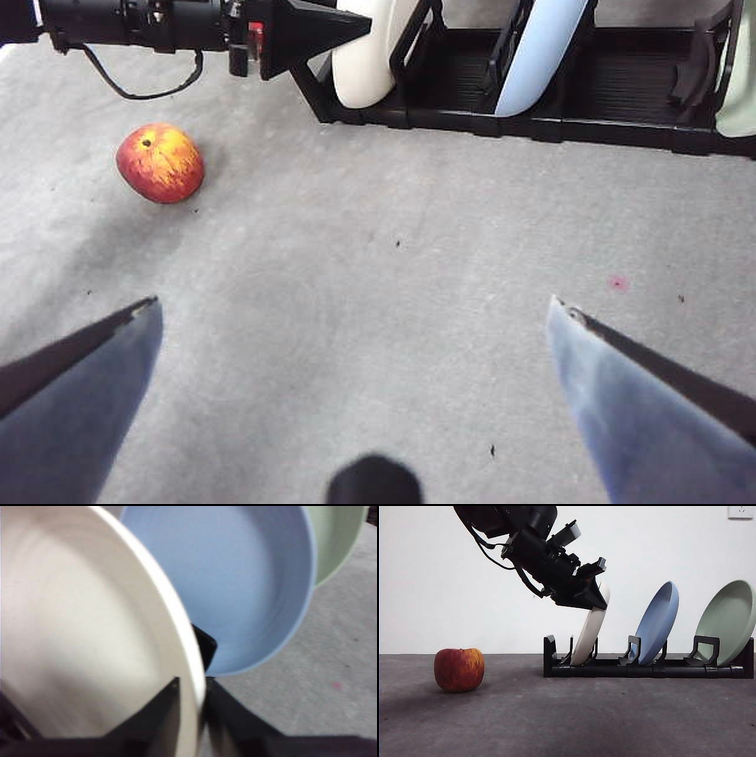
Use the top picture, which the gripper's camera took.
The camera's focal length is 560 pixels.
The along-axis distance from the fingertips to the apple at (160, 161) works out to 372mm.
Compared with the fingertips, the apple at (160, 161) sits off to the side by 186mm to the left.
